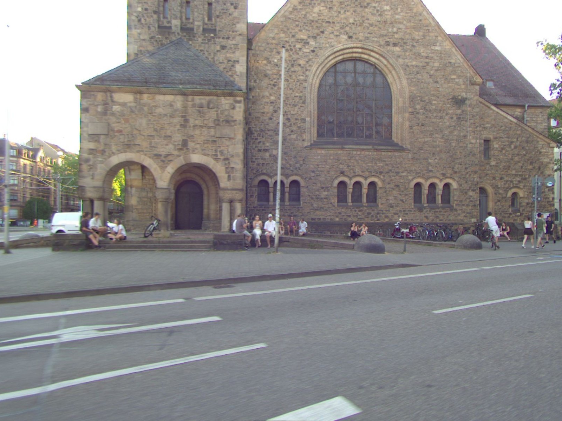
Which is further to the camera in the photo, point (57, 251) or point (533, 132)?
point (533, 132)

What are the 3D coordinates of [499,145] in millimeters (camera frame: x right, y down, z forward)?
(15978, -4600, 25251)

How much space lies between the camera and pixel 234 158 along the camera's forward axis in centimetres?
1541

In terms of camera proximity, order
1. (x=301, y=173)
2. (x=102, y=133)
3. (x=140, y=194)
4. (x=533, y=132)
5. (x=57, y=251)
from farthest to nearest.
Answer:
(x=533, y=132) → (x=301, y=173) → (x=140, y=194) → (x=102, y=133) → (x=57, y=251)

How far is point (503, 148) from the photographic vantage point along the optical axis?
2531cm

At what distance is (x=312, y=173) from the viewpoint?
22920 millimetres

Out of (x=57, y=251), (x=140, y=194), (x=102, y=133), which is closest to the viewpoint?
(x=57, y=251)

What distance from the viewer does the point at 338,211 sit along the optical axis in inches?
908

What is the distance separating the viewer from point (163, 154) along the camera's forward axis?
15.1 m

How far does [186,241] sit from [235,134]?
5.06m

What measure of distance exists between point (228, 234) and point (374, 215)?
12709 mm

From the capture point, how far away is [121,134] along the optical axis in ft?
49.0

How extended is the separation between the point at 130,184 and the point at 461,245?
61.0 feet

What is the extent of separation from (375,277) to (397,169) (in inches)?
646

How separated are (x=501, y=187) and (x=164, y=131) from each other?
2358cm

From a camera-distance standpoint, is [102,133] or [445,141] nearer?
[102,133]

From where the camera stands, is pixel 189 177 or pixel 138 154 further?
pixel 189 177

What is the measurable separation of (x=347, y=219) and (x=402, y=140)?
21.4ft

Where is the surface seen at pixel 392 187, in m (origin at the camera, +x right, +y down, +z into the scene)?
(7.53, -1.48, 23.44)

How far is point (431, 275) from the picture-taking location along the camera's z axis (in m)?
9.08

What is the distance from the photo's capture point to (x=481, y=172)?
82.5ft

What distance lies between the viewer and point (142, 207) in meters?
20.2

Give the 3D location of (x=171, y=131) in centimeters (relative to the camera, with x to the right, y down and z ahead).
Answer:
(-480, -334, 1518)
